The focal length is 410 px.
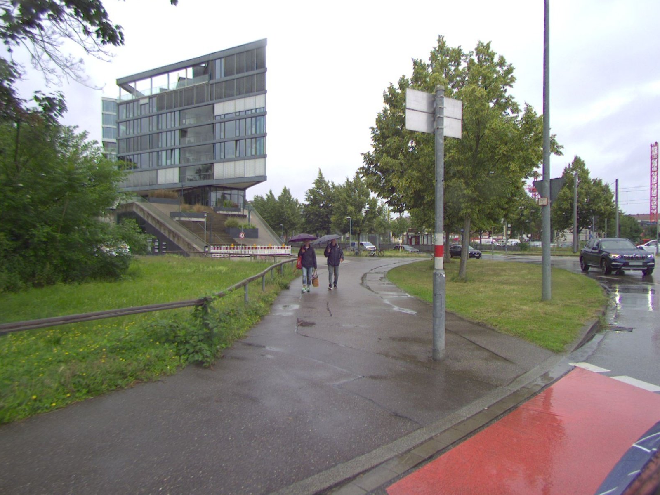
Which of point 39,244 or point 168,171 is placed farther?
point 168,171

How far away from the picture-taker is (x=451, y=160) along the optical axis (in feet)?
52.3

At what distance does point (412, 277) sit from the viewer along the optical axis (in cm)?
1766

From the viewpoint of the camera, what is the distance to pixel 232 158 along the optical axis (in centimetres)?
5946

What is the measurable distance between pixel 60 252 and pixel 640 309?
17.4 metres

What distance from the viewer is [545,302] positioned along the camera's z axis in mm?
10020

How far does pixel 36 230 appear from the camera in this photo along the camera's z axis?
13.9 m

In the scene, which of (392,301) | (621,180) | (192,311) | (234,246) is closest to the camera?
(192,311)

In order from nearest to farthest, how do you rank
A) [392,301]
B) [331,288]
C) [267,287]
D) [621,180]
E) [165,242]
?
[392,301]
[267,287]
[331,288]
[165,242]
[621,180]

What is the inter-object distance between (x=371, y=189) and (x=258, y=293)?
16.6m

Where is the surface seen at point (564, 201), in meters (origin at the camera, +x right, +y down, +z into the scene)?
(37.70, -7.19, 67.31)

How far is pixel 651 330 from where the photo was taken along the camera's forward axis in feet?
24.4

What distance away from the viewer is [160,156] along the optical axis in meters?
66.3

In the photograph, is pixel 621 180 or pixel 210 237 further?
pixel 621 180

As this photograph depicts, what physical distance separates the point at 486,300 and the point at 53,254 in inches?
566

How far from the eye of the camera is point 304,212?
229 ft

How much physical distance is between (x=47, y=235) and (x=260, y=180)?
145 feet

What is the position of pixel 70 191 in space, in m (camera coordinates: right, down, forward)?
(-10.98, -2.27, 16.92)

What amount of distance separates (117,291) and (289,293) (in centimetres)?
536

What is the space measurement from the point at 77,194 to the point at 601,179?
7270cm

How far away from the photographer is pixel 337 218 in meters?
58.9

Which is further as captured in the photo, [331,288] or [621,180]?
[621,180]

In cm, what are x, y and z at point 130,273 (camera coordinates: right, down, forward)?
(-895, 113, 1806)
